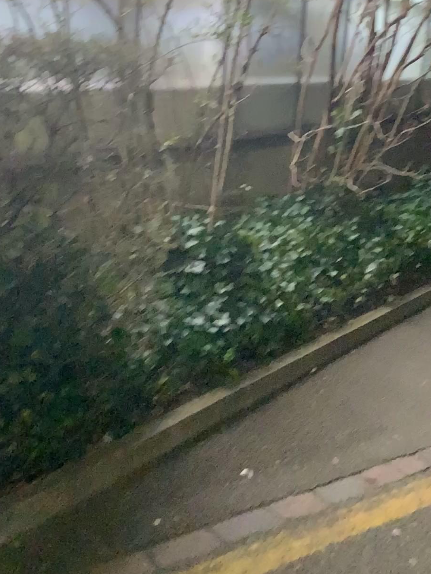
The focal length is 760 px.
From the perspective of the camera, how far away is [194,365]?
10.7 ft

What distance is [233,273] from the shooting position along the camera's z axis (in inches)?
147

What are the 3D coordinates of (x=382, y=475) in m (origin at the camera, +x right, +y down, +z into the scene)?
(0.62, 0.70, 2.86)

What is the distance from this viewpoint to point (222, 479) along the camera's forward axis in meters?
2.76

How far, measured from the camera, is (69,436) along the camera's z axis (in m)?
2.67

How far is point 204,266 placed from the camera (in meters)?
3.64

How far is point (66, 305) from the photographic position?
2498mm

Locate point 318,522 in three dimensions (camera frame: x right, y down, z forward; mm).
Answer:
(343, 781, 2563)

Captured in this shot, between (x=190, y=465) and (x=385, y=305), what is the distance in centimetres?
199

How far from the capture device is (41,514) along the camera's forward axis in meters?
2.46

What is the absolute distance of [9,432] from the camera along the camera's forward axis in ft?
8.28

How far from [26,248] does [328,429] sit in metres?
1.52

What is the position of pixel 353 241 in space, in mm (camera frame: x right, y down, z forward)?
(858, -284, 4658)

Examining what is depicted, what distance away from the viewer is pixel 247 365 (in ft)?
11.5
